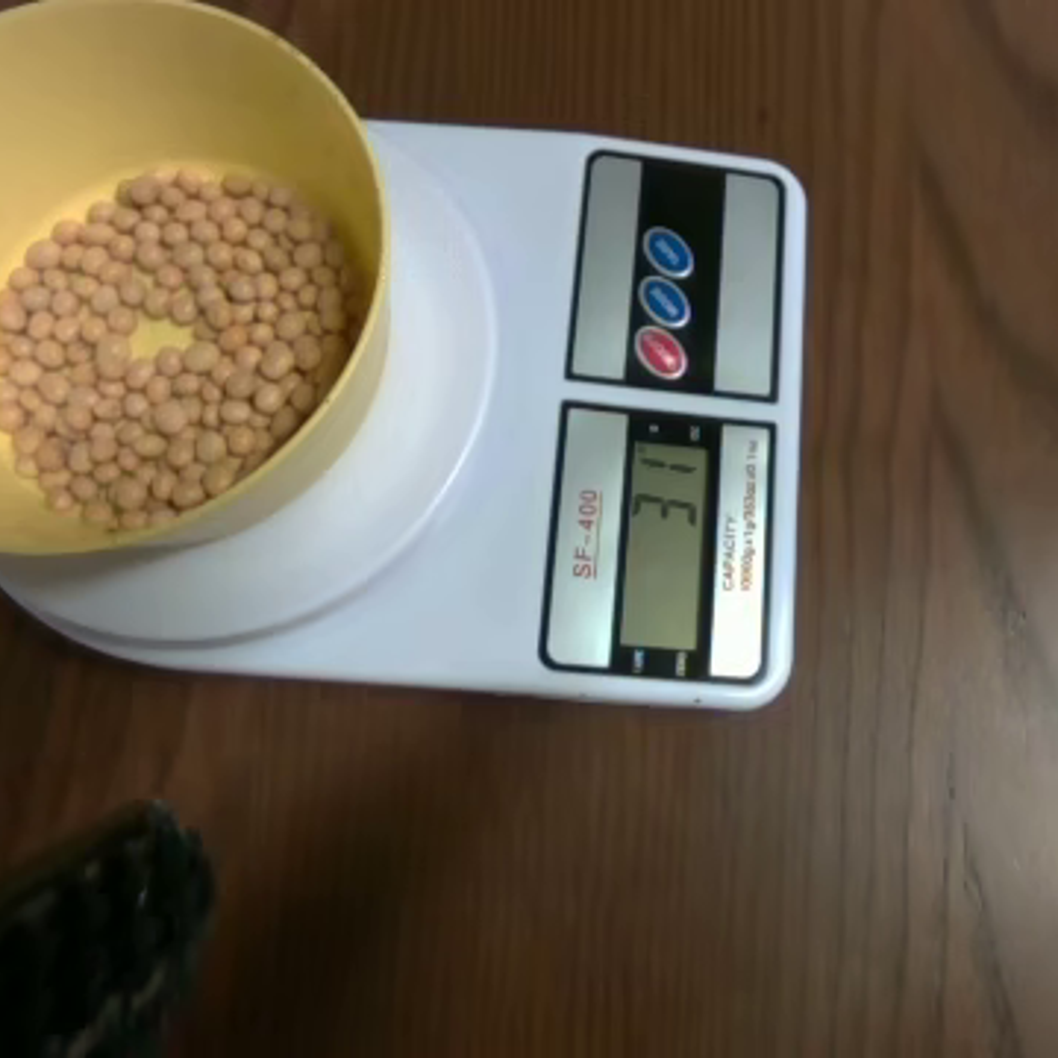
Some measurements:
Camera-to-display range? Measure in mm. Leave out the unit.
Answer: 244
width of the display? Measure in mm. Leave out the unit.
Answer: 18
Estimate the actual length of the display. Measure in mm. Leave out the unit.
Answer: 52
